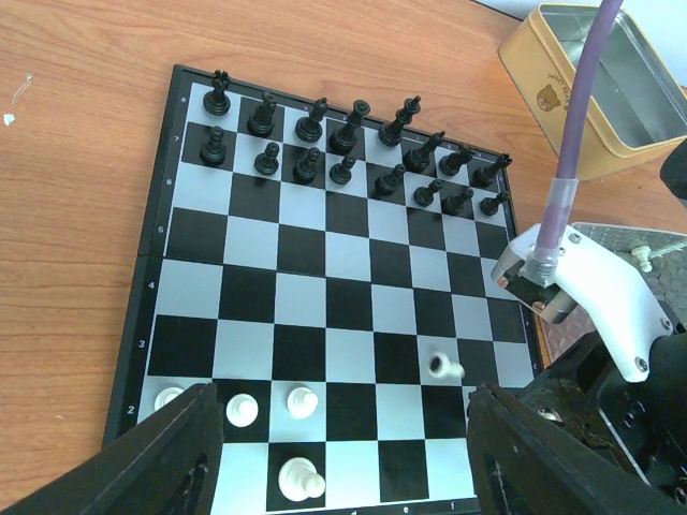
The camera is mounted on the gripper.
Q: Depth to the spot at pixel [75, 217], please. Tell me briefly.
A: Maybe 23.7 cm.
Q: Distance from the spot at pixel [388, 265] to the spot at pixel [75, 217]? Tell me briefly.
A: approx 19.2 cm
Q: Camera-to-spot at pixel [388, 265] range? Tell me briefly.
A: Roughly 28.6 cm from the viewpoint.
